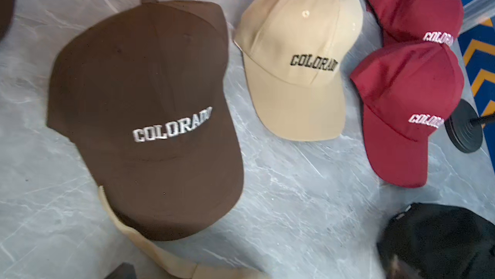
Input: If you number the objects in this photo along a horizontal line so that the beige cap @ 299,29 gets a larger number than the black cap @ 463,255, do you start counting from the left or right?
Output: right
Input: Should an alarm that triggers when the black cap @ 463,255 is right of the gripper in the camera view stay silent?
Output: no
Input: If objects in the photo were listed from top to bottom, which of the black cap @ 463,255 or the beige cap @ 299,29 would come earlier?
Output: the beige cap
